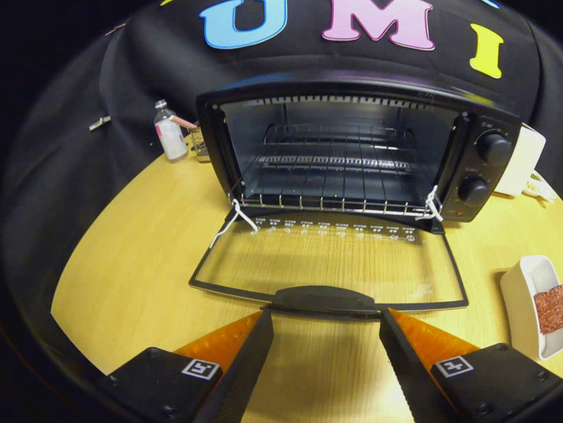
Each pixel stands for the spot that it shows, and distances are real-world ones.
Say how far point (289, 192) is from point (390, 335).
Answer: The distance is about 23.0 centimetres.
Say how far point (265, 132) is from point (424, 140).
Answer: The distance is about 23.1 centimetres.
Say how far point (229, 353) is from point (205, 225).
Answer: The distance is about 23.7 centimetres.
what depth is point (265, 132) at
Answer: It's 32.7 centimetres away.
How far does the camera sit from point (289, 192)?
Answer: Looks like 29.4 centimetres.
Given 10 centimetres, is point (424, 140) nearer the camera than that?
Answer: no
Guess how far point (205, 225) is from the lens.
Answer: About 30.1 centimetres.
